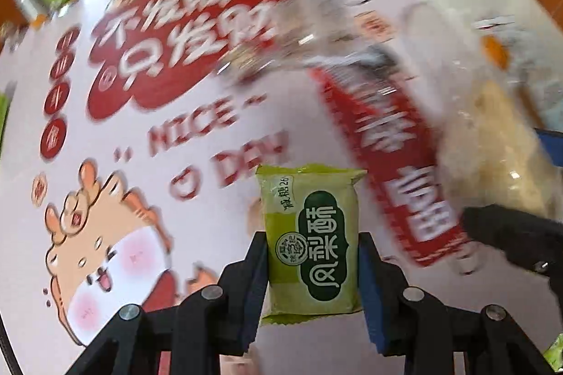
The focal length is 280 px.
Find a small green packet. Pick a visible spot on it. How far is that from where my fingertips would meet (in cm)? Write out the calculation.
Where the fingertips would meet: at (307, 243), depth ~ 13.1 cm
Small green packet: at (308, 203), depth ~ 10.9 cm
Ahead = object depth - fingertip depth = 10.9 - 13.1 = -2.2 cm
Right of the fingertips ~ 0.1 cm
Down from the fingertips ~ -2.2 cm
Straight-line distance = sqrt(ahead**2 + right**2 + down**2) = sqrt((-2.2)**2 + 0.1**2 + (-2.2)**2) = 3.1 cm
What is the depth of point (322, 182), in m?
0.110
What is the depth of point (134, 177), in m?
0.232
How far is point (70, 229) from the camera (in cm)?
20.8
